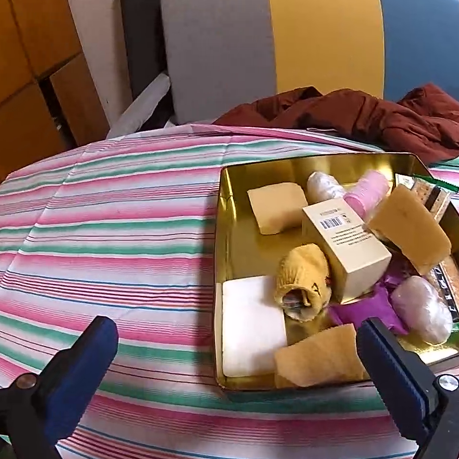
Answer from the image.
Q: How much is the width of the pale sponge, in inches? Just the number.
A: 2.6
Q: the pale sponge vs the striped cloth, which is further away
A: striped cloth
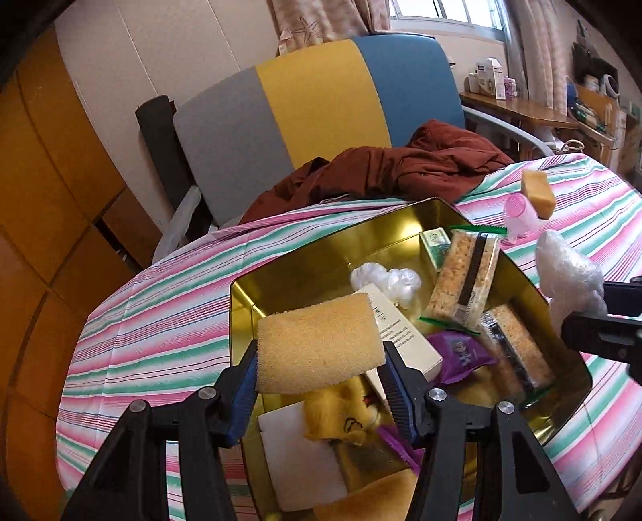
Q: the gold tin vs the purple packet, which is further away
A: gold tin
